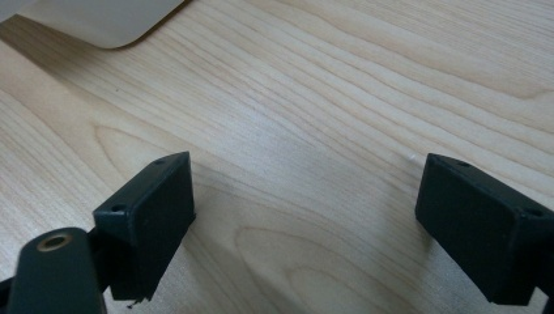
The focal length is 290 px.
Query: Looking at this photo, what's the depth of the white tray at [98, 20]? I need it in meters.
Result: approximately 0.120m
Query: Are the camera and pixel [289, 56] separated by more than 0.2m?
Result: no
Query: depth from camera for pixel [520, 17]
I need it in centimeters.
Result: approximately 14.8cm
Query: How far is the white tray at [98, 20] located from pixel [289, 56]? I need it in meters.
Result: approximately 0.084m
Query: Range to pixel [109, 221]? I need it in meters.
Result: approximately 0.058m
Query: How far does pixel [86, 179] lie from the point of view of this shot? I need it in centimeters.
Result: approximately 10.8cm
